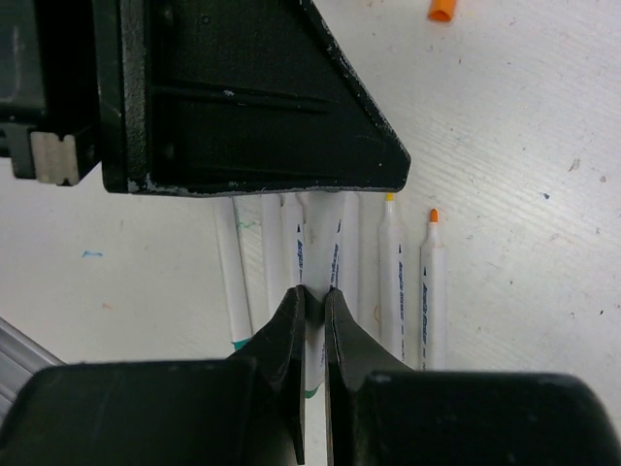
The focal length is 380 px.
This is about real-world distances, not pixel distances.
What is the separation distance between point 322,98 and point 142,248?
19.2 cm

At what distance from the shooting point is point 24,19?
0.063 meters

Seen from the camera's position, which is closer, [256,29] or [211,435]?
[211,435]

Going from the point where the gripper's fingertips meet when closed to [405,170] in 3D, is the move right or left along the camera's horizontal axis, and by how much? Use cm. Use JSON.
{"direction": "right", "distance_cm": 2.9}

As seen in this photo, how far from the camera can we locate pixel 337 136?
109 millimetres

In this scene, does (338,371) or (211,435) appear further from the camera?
(338,371)

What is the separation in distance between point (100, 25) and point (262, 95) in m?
0.037

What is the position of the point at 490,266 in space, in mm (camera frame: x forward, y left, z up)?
(205, -93, -15)

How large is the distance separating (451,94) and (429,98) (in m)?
0.012

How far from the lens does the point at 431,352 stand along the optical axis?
213 millimetres

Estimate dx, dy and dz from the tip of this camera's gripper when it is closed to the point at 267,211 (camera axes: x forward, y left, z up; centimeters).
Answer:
(7.7, 2.9, 3.4)

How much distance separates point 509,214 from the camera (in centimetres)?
20.1

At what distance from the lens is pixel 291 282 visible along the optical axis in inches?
8.77

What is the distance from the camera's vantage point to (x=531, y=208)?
0.199m

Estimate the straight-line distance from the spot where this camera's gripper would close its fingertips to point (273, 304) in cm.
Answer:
8.5

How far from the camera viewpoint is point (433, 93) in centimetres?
20.6

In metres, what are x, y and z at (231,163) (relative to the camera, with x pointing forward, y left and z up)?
(0.101, 0.023, 0.020)

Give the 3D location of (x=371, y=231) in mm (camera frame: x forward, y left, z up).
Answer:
(217, -30, 4)

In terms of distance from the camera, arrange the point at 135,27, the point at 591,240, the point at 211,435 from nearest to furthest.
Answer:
the point at 211,435 → the point at 135,27 → the point at 591,240

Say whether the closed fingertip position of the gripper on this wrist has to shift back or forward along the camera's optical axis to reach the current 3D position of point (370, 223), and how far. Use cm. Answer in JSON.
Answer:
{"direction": "forward", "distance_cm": 6.8}

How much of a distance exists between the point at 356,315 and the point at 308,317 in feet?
0.300

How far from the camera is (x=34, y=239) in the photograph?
26.9cm

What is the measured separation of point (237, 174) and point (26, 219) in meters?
0.251

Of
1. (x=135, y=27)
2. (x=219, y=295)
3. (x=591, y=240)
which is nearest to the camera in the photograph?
(x=135, y=27)

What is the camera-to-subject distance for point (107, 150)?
0.079m

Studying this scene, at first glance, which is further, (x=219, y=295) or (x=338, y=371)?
(x=219, y=295)

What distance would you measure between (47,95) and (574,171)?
22.0 centimetres
